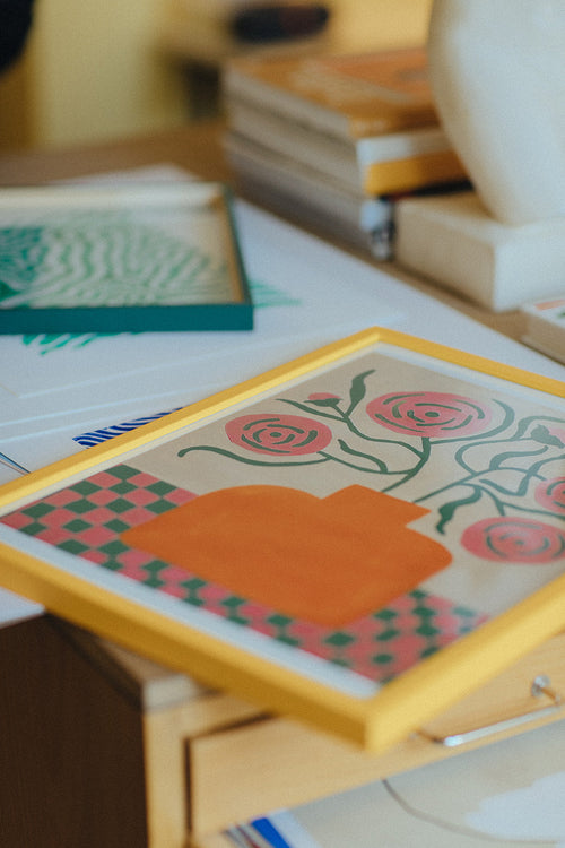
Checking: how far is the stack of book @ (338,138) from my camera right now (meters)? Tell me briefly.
Roughly 1.52 m.

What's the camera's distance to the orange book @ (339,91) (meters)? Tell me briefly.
About 1.60 m.

